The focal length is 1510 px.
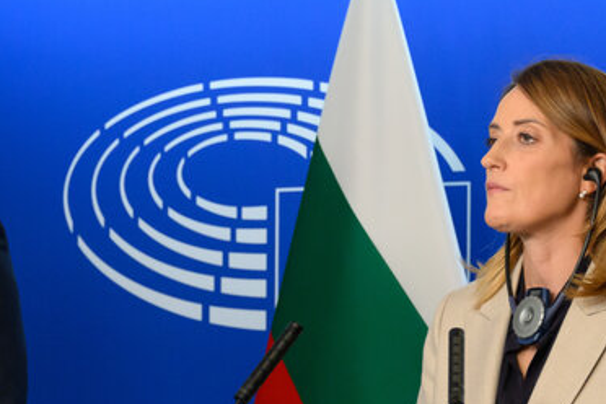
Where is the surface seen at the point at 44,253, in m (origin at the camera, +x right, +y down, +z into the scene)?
(-0.82, 0.16, 4.74)

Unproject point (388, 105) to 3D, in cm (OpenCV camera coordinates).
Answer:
(23, -26, 417)

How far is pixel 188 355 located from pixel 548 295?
7.39ft

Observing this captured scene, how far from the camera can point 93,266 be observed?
4685 mm

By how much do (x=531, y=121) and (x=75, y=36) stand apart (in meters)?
2.54

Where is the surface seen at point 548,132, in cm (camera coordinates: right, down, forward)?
(40, -11, 250)

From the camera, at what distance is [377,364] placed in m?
3.95

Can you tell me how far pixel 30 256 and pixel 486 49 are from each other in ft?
5.11

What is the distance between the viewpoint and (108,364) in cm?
465

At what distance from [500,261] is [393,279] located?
4.56 ft

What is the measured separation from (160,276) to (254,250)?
0.32 metres

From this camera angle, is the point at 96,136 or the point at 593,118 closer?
the point at 593,118

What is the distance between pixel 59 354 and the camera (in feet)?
15.4

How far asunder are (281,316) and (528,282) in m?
1.61

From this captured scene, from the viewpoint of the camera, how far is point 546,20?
433cm

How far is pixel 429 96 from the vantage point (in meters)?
4.41

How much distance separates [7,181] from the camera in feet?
15.7

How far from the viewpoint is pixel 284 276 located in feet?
13.5

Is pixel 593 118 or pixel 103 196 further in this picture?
pixel 103 196

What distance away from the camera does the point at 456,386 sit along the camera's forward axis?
1.99m

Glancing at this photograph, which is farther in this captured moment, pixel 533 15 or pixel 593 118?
pixel 533 15
